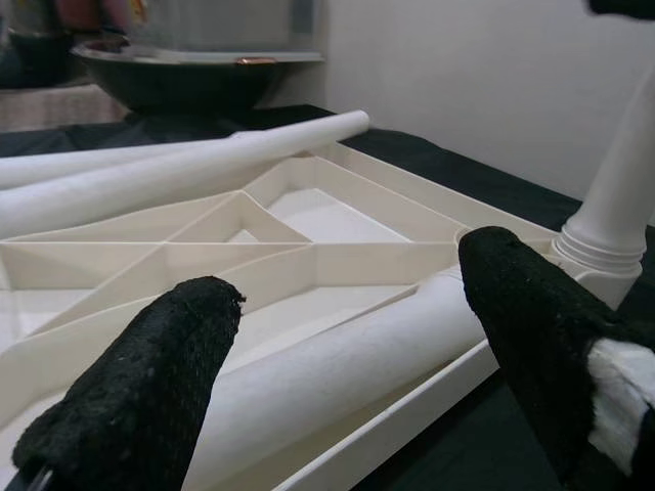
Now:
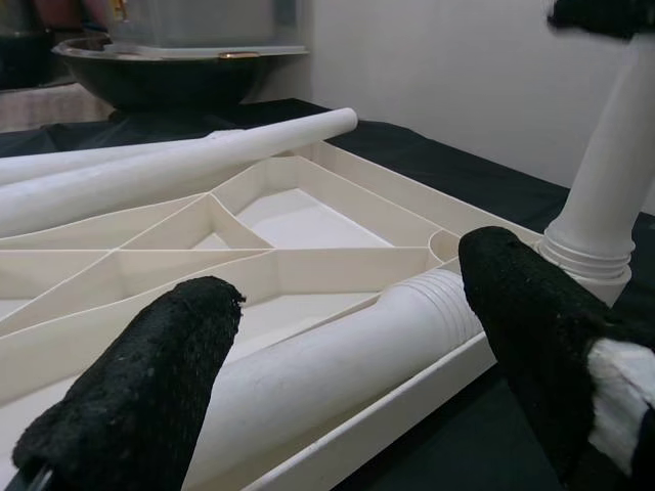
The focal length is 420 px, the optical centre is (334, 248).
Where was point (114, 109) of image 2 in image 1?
[129, 111]
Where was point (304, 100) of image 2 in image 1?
[317, 106]
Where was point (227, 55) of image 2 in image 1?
[244, 61]
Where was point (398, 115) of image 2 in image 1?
[410, 122]
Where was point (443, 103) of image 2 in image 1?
[456, 112]
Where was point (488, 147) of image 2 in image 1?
[499, 156]
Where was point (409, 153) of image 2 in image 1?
[423, 160]
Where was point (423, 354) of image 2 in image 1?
[454, 345]
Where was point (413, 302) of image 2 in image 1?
[444, 297]
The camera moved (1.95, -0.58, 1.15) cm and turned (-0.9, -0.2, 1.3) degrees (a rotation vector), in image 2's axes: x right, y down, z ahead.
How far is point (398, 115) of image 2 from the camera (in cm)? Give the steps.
Same point in image 1: (410, 122)
Lens distortion: small
Corrected for the turn = (410, 122) rotated by (0.9, 0.2, -1.3) degrees = (409, 113)
Shift in x = 409 - 398 = 11 px
Pixels from centre = 409 - 334 = 75 px
Depth = (focal length * move right - pixels from centre * move ahead) / shift = (420 * 1.95 - 75 * 1.15) / 11 = (819 - 86.25) / 11 = 732.75 / 11 = 66.6 cm
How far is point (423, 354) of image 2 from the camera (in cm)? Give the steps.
Same point in image 1: (454, 345)
Lens distortion: small
Corrected for the turn = (454, 345) rotated by (0.9, 0.2, -1.3) degrees = (457, 335)
Shift in x = 457 - 423 = 34 px
Pixels from centre = 457 - 334 = 123 px
Depth = (focal length * move right - pixels from centre * move ahead) / shift = (420 * 1.95 - 123 * 1.15) / 34 = (819 - 141.45) / 34 = 677.55 / 34 = 19.9 cm
